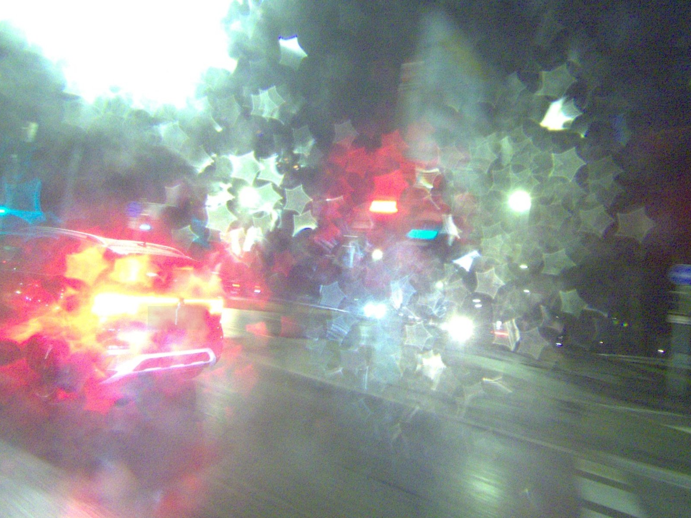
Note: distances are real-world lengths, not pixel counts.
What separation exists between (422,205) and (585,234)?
2638 centimetres

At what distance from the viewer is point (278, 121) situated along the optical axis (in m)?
1.65

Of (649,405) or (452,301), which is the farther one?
(649,405)

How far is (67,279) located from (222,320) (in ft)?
4.69

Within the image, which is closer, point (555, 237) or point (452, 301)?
point (452, 301)

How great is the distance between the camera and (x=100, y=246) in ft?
12.8

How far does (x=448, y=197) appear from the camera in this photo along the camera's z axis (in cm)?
748

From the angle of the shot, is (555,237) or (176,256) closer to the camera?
(176,256)

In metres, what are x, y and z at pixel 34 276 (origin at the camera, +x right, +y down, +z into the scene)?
(-3.07, 0.17, 4.26)

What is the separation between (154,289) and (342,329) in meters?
12.6

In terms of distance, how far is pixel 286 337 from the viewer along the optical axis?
1079 centimetres

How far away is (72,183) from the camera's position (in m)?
13.3

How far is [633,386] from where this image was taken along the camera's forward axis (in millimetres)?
13357

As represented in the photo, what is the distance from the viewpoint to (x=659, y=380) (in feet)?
49.8

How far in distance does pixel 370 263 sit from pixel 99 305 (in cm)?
800

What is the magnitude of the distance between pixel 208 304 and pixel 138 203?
45.4 ft

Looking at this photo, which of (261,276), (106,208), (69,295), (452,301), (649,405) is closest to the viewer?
(69,295)

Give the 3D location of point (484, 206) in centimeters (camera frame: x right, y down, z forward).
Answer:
(251, -92, 769)

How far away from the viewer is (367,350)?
10730mm

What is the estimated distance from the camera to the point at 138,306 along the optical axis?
3.63 m

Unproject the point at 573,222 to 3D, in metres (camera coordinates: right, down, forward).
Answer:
(13.87, -2.12, 25.73)

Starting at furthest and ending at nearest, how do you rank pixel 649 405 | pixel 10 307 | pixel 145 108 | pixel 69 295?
pixel 649 405 → pixel 10 307 → pixel 69 295 → pixel 145 108

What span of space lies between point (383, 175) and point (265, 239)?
67.2 m
